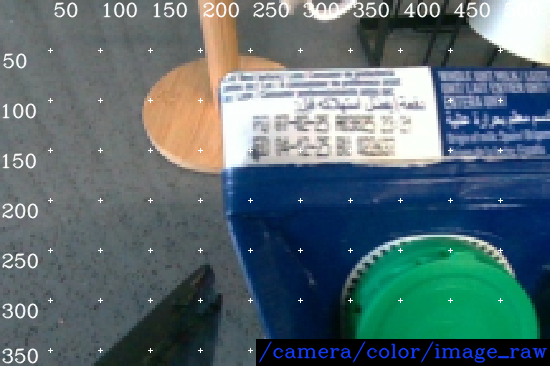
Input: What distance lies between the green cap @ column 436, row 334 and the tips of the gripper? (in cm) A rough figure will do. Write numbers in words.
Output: Three centimetres.
